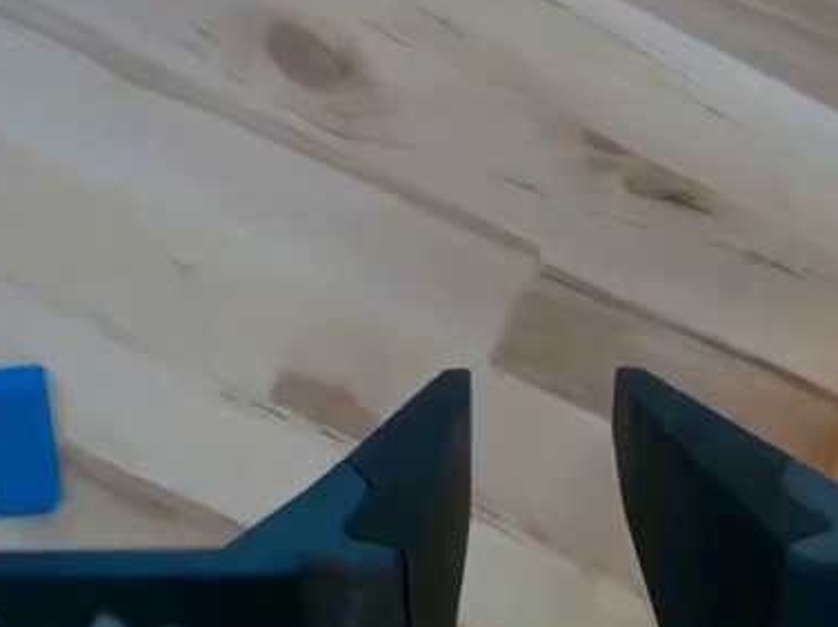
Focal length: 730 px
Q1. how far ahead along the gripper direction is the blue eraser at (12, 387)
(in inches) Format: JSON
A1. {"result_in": 4.6}

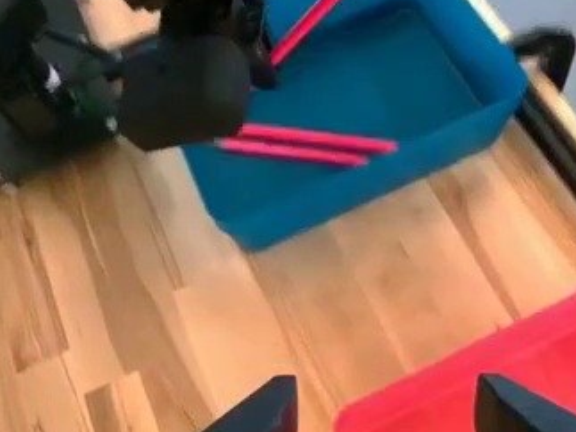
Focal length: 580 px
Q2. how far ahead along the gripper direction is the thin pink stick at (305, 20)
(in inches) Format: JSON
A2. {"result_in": 17.0}

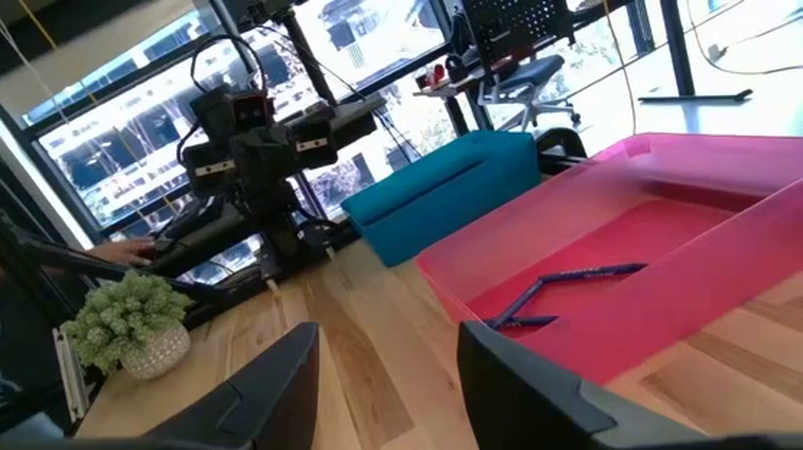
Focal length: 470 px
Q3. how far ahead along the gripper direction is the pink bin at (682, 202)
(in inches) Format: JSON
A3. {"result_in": 13.0}

